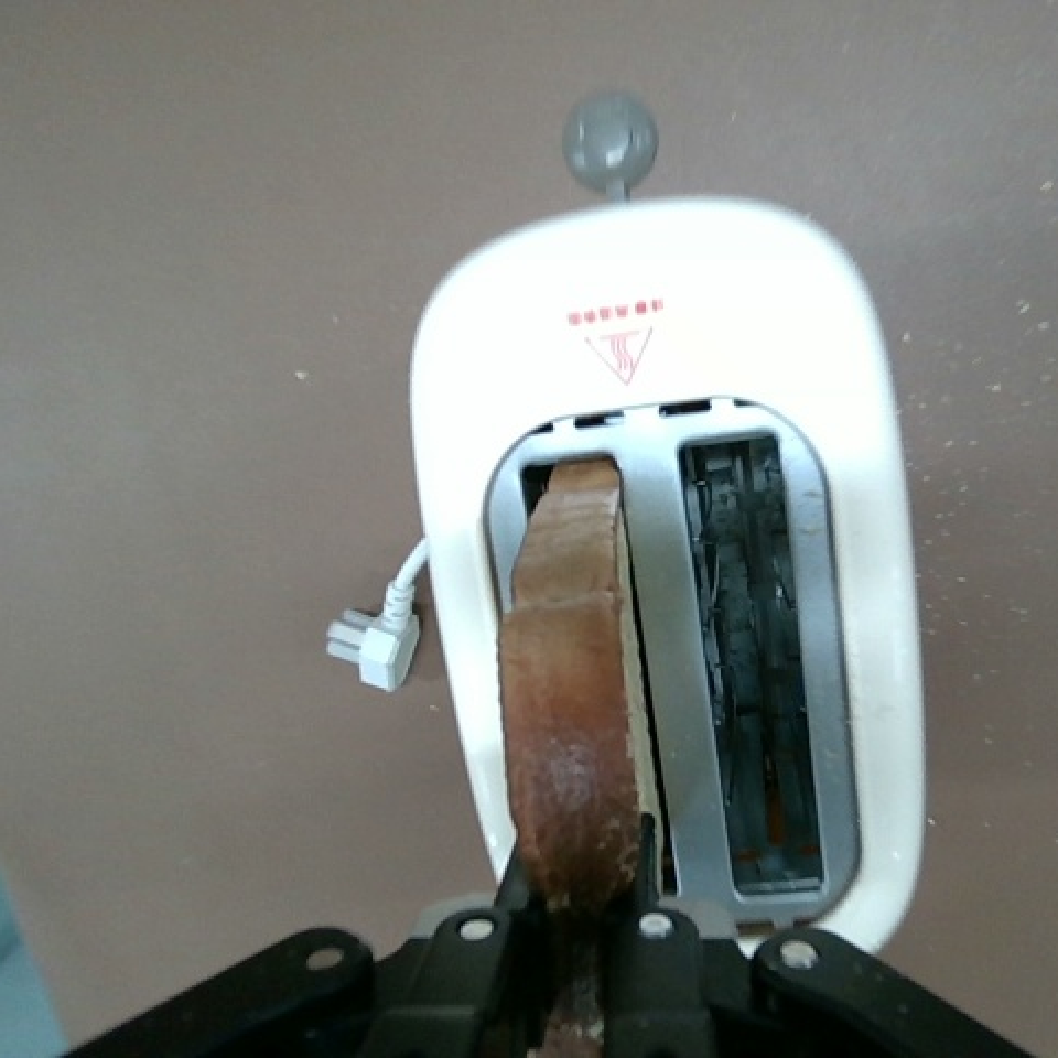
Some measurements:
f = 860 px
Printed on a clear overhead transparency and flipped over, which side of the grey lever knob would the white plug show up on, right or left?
Right
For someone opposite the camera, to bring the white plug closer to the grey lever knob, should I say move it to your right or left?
Left
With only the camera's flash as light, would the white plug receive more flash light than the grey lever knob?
No
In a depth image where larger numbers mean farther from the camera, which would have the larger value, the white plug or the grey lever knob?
The white plug
